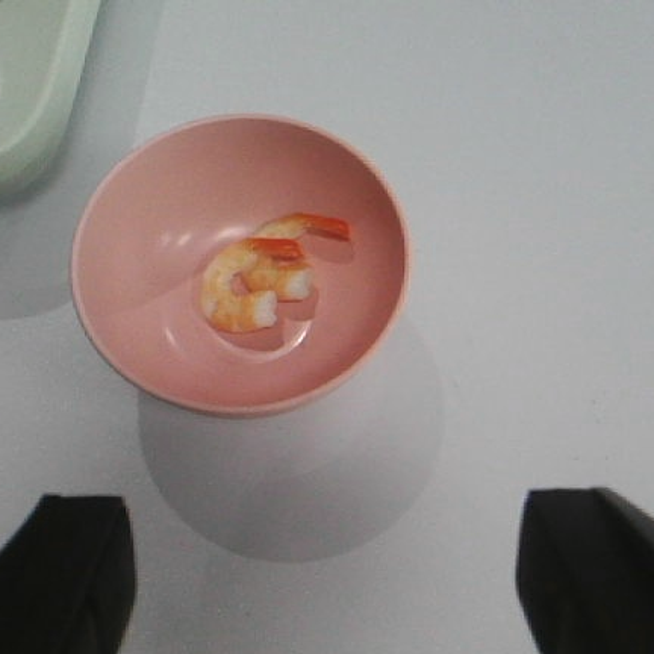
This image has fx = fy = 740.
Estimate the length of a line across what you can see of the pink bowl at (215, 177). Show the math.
Real span ~ 13.2 cm
Edge pixels: (71, 265), (407, 265)
Span in the image = 407 - 71 = 336 px
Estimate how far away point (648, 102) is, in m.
0.394
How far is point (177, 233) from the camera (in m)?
0.339
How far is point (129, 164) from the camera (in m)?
0.312
